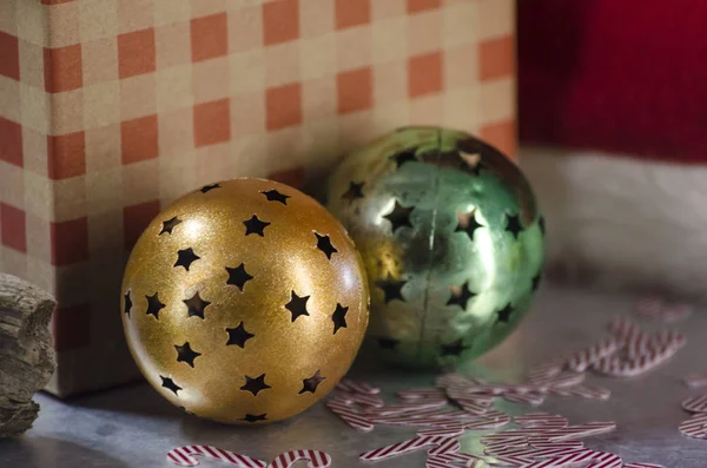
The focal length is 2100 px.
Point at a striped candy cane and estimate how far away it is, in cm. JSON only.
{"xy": [401, 448], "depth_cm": 50.4}
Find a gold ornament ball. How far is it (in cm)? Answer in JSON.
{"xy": [244, 301], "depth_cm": 49.4}
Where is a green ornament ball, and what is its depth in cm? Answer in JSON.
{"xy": [440, 243], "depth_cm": 52.9}
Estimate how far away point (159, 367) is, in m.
0.503
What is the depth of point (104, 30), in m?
0.520
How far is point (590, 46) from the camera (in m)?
0.617
